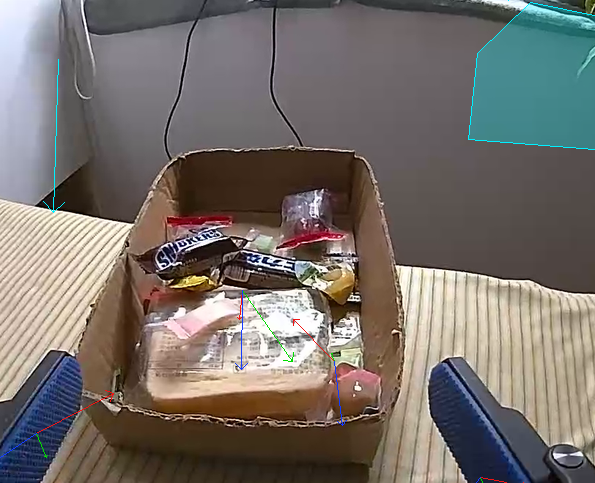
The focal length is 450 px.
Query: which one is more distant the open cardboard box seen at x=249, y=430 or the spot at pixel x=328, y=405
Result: spot at pixel x=328, y=405
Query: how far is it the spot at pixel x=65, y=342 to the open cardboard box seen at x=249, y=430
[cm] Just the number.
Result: 18.4
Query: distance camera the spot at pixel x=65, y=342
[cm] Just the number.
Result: 30.3
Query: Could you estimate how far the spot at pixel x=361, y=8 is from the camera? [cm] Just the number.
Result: 52.8
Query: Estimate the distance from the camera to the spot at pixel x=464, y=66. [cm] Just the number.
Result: 53.9
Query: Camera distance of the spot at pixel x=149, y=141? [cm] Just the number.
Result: 72.7
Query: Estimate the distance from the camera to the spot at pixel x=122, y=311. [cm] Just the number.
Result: 28.1
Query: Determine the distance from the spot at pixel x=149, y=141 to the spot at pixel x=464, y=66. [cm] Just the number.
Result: 51.2
